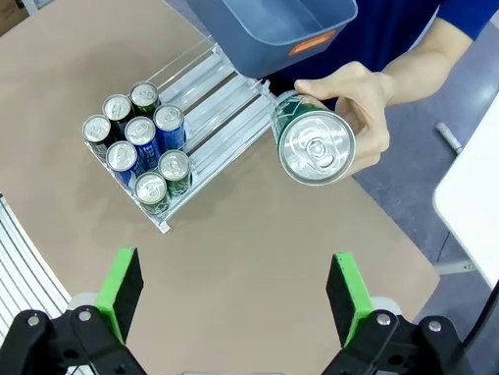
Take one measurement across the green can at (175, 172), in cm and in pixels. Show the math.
Physical size: about 4.4 cm
Edges: (164, 177), (189, 166)
Apparent size = sqrt((189 - 164)^2 + (177 - 166)^2) = 27 px
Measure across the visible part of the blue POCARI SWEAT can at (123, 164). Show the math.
Physical size: about 4.8 cm
Edges: (113, 172), (138, 156)
Apparent size = sqrt((138 - 113)^2 + (172 - 156)^2) = 30 px
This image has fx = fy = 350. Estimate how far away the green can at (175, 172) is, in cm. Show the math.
Distance = focal length * physical size / apparent size = 350 * 4.4 / 27 = 57.0 cm
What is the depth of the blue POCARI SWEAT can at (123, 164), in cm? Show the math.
Distance = focal length * physical size / apparent size = 350 * 4.8 / 30 = 56.0 cm
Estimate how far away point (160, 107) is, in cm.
59.3
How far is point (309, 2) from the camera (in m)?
0.531
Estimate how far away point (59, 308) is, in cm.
70.6
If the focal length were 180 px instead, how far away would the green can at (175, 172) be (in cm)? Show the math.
Distance = focal length * physical size / apparent size = 180 * 4.4 / 27 = 29.3 cm
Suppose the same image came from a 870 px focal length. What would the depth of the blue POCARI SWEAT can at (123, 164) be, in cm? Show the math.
Distance = focal length * physical size / apparent size = 870 * 4.8 / 30 = 139.2 cm
